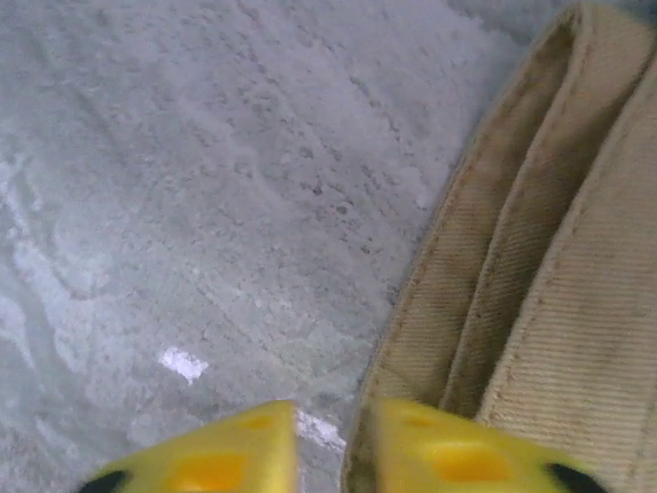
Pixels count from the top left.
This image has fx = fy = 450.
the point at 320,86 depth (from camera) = 115 mm
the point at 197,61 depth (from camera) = 115 mm
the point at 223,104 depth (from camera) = 117 mm
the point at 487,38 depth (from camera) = 113 mm
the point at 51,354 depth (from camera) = 126 mm
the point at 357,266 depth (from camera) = 121 mm
